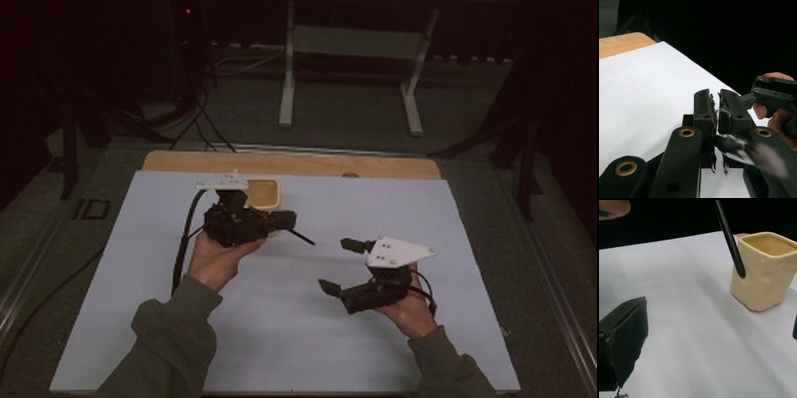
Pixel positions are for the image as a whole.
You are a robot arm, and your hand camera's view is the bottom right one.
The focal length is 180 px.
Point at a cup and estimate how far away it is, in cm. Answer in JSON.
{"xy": [766, 270], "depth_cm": 25.3}
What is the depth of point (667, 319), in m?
0.297
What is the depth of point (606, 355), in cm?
6.5
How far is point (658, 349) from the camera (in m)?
0.253
